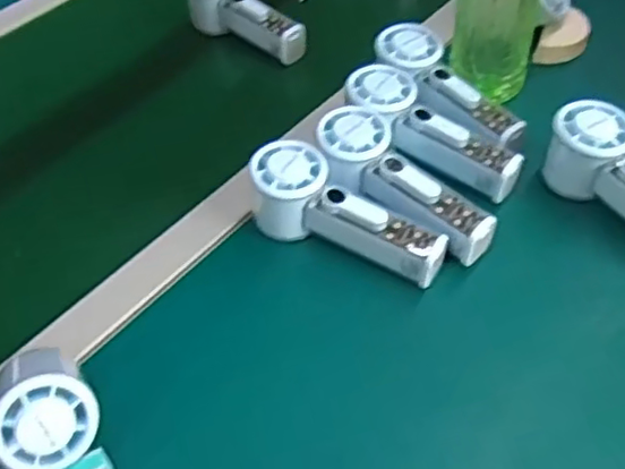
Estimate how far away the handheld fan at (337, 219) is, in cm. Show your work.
Opposite edges: (250, 177), (448, 243)
Physical size ≈ 15.7 cm
Apparent size = √((448 − 250)² + (243 − 177)²) = 209 px
Focal length ≈ 710 px
Depth = focal length × physical size ÷ apparent size = 710 × 15.7 ÷ 209 = 53.3 cm
